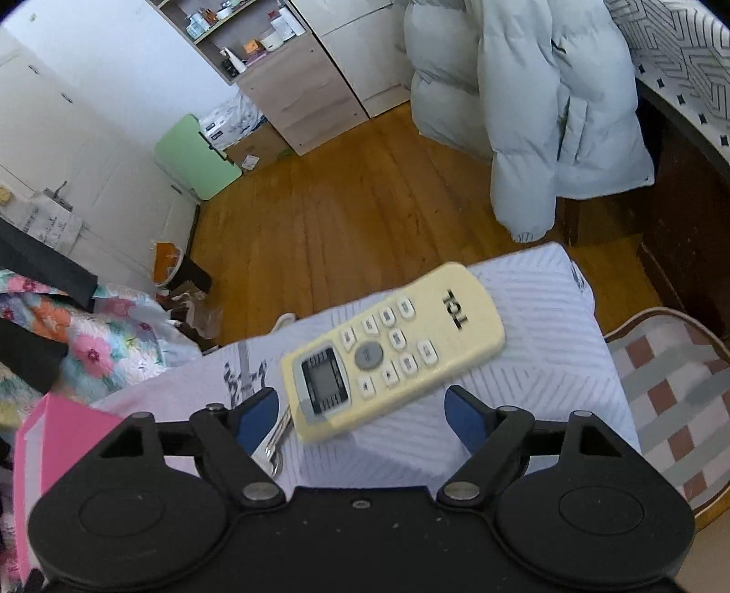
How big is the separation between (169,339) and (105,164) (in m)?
1.246

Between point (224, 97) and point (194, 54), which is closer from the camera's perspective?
point (194, 54)

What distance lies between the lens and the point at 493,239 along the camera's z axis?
0.980 m

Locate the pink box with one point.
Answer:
(46,433)

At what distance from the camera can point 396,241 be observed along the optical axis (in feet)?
3.766

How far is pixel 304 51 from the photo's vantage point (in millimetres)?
1188

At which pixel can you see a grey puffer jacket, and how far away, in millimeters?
[524, 91], 343 millimeters

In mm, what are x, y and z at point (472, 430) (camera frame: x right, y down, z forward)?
(35, 36, 100)

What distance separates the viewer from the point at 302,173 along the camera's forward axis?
1.620m

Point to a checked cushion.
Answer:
(675, 388)

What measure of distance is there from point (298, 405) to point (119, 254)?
171.8cm

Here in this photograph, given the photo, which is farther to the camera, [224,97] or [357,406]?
[224,97]

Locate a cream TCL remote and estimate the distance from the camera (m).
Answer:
(392, 346), 0.167 m

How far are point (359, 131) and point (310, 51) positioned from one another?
507 millimetres

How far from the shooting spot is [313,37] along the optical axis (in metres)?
1.136

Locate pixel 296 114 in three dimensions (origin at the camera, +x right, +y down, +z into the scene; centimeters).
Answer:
(-34.0, -102.7, 148.3)

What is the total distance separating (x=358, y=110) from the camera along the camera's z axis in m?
1.516

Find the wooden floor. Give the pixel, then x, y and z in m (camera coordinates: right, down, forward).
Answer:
[342,205], at (-0.087, -0.462, 1.360)

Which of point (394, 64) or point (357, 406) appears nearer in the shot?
point (357, 406)

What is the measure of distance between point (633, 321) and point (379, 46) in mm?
1498

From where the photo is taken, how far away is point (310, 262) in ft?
4.275

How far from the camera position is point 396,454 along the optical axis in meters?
0.156
